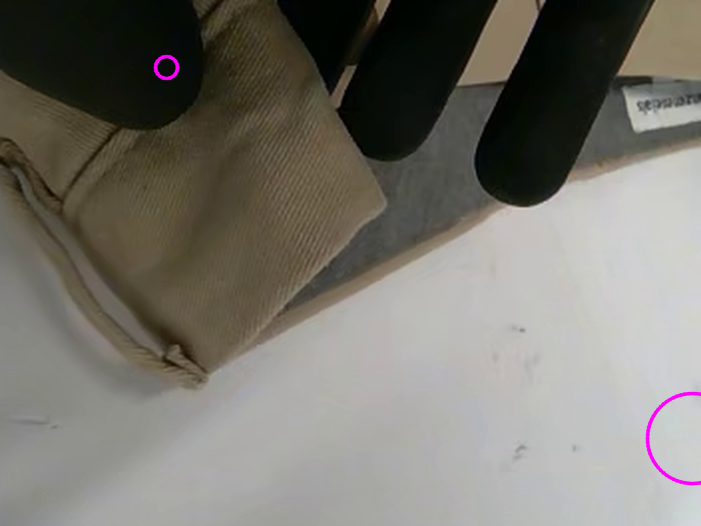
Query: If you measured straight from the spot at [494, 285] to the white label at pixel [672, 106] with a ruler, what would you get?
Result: About 133 millimeters
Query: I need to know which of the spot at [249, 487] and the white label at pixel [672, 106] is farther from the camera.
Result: The white label at pixel [672, 106]
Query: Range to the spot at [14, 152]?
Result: About 146 millimeters
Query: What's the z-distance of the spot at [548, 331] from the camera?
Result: About 246 millimeters
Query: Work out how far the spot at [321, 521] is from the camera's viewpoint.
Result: About 187 millimeters
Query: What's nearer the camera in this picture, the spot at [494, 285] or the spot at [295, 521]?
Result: The spot at [295, 521]
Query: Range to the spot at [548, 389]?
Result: About 242 millimeters
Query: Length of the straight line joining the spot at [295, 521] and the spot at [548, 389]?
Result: About 95 millimeters
